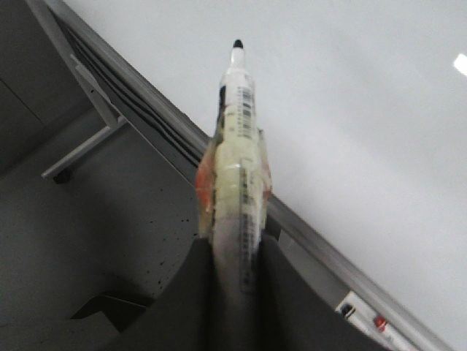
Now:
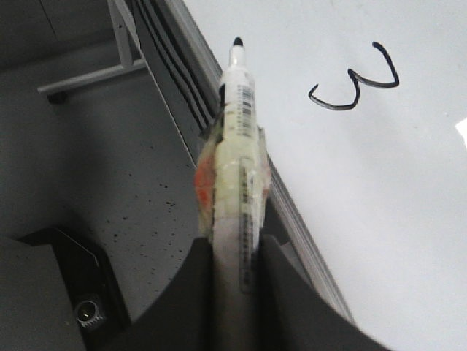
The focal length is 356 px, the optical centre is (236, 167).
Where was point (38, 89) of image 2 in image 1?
[42, 175]
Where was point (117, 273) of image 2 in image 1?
hidden
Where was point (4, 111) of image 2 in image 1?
[21, 207]
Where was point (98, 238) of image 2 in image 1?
[144, 290]
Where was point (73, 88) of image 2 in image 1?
[74, 163]
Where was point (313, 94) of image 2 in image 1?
hidden
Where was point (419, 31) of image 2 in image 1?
out of view
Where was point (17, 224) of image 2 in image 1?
[67, 305]
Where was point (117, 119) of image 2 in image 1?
[122, 175]
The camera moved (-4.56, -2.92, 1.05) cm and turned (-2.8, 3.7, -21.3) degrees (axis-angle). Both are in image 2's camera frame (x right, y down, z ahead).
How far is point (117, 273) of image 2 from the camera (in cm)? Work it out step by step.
Same point in image 1: hidden, so can't triangulate
Depth ≈ 102.6 cm
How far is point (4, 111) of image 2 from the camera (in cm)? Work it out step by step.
Same point in image 1: (21, 207)
Lens distortion: small
Without the rotation = (21, 207) rotated by (2.8, -3.7, 21.3) degrees = (-8, 103)
Parallax in x = -8 − 4 = -12 px
Pixels from centre = -8 − 236 = -244 px
Depth = (focal length × move right − pixels from centre × move ahead) ÷ parallax = (356 × (-4.56) − (-244) × 1.05) ÷ (-12) = (-1623.36 − (-256.2)) ÷ (-12) = -1367.16 ÷ (-12) = 113.9 cm
